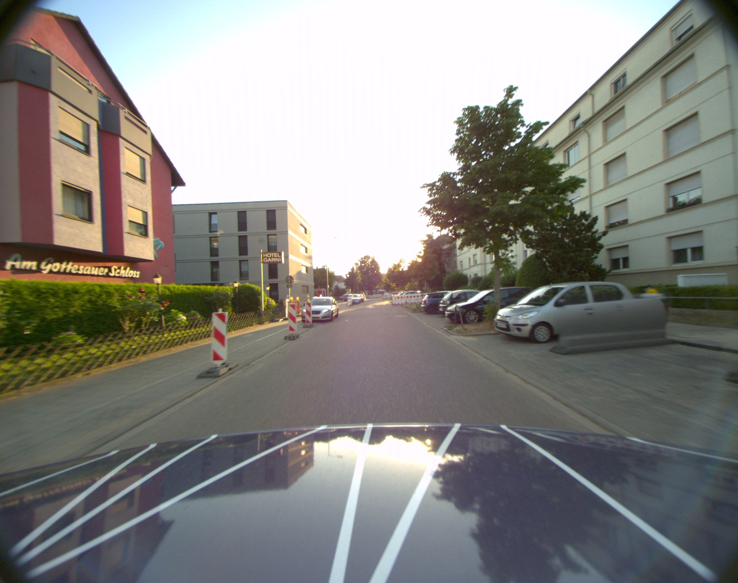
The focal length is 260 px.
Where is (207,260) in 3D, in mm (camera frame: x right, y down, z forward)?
(-19115, -3960, 30511)

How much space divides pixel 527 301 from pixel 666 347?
9.89ft

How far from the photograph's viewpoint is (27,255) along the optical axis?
9.62 meters

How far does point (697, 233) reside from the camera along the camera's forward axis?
13.2m

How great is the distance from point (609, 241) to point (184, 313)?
1049 inches

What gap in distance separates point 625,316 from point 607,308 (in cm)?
51

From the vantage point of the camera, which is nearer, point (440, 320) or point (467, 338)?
point (467, 338)

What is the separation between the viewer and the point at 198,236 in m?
30.5

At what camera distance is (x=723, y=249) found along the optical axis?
1222cm

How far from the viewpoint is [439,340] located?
8725 millimetres

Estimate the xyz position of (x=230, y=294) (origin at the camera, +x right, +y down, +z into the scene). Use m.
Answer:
(-8.44, 0.01, 15.62)

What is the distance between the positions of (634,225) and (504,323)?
16.6 meters

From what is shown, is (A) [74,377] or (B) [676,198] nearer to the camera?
(A) [74,377]

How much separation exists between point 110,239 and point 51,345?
645 centimetres

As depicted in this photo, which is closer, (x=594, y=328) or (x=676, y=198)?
(x=594, y=328)

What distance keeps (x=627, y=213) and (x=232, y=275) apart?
35.9 meters

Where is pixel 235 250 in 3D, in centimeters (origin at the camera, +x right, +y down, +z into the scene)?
(-1591, -517, 3053)

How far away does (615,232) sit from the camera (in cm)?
1765

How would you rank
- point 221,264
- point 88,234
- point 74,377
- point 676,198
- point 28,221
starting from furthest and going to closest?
1. point 221,264
2. point 676,198
3. point 88,234
4. point 28,221
5. point 74,377

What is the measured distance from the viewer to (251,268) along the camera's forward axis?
3053 cm

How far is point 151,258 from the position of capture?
1357 centimetres

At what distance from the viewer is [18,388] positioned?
4589 millimetres

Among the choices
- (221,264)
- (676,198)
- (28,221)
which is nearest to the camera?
(28,221)
